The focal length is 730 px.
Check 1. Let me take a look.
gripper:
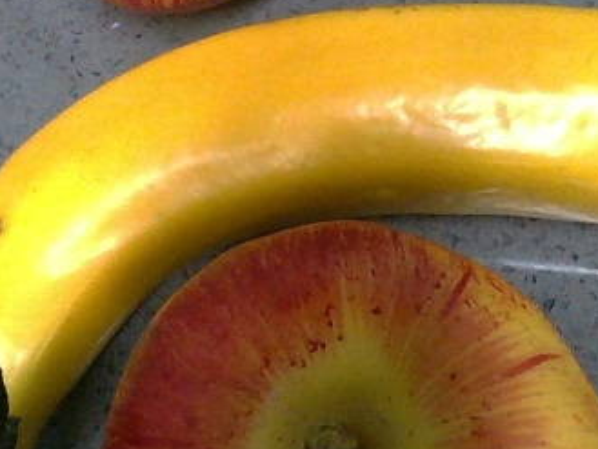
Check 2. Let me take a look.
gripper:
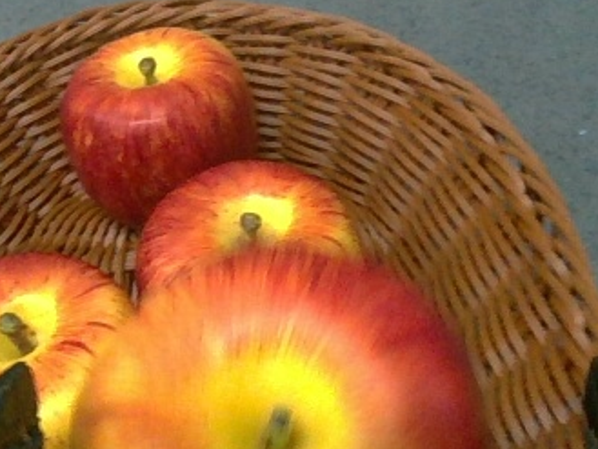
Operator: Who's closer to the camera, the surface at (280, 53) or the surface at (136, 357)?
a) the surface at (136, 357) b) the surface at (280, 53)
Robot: a
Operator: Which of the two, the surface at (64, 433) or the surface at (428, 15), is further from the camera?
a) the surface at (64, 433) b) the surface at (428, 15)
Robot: b
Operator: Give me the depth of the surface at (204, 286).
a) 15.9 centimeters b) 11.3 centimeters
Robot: b
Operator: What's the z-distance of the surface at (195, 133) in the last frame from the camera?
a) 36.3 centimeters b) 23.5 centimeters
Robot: b
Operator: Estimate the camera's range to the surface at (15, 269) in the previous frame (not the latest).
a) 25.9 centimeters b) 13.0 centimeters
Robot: b
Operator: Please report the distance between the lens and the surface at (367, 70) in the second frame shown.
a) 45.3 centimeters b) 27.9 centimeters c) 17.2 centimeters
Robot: b
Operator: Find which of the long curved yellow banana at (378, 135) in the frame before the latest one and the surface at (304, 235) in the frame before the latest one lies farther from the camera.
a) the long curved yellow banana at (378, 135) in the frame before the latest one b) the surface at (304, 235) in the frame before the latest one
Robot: a
